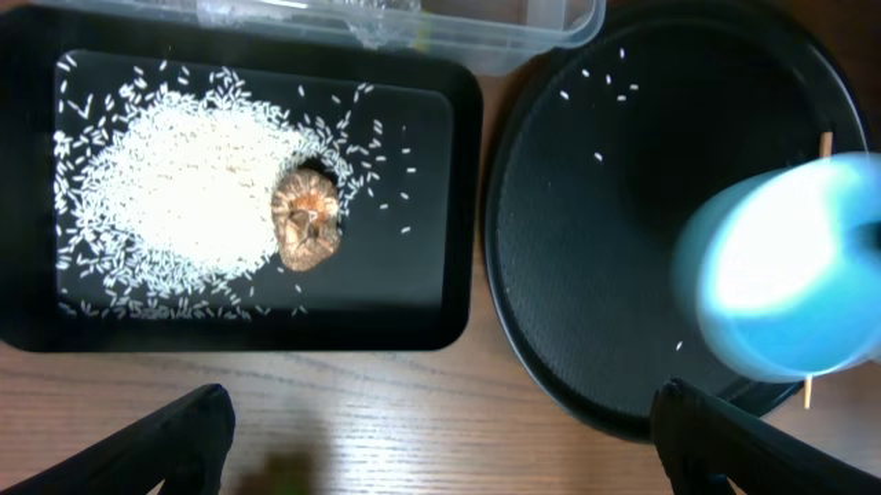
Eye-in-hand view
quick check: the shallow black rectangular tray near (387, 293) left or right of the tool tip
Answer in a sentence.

The lateral correction needed for the shallow black rectangular tray is to the left.

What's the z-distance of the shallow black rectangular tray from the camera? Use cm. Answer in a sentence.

The shallow black rectangular tray sits 32.2 cm from the camera.

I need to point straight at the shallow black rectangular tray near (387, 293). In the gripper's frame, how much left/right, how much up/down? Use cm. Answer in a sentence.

The in-plane displacement from the gripper axis to the shallow black rectangular tray near (387, 293) amounts to 4.0 cm to the left and 9.9 cm down.

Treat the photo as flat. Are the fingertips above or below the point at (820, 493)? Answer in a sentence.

In the photo, the fingertips are above the point at (820, 493).

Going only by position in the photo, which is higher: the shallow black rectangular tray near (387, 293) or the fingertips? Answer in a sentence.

In the photo, the shallow black rectangular tray near (387, 293) appears higher than the fingertips.

